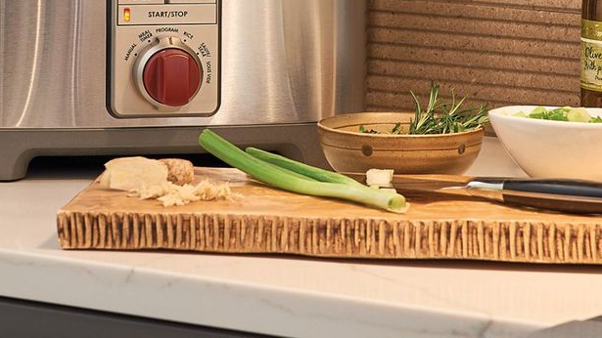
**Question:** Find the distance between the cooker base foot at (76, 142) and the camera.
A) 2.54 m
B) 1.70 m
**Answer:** B) 1.70 m

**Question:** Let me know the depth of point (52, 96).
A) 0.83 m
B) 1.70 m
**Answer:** B) 1.70 m

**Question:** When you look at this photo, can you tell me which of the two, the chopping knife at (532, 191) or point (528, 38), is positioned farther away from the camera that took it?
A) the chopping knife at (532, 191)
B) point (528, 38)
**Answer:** B) point (528, 38)

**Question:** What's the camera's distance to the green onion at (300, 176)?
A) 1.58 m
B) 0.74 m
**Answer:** A) 1.58 m

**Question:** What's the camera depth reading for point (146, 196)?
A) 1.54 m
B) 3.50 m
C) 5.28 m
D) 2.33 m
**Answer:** A) 1.54 m

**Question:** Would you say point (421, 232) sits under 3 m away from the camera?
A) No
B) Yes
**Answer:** B) Yes

